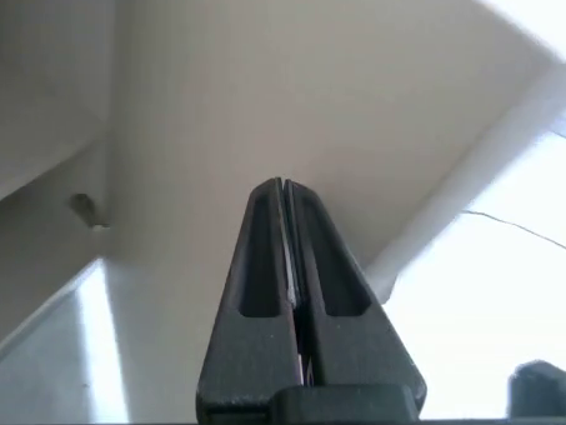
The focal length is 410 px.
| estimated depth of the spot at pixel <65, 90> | 496 mm |
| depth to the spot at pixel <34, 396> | 619 mm |
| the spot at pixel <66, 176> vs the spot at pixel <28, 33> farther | the spot at pixel <66, 176> |
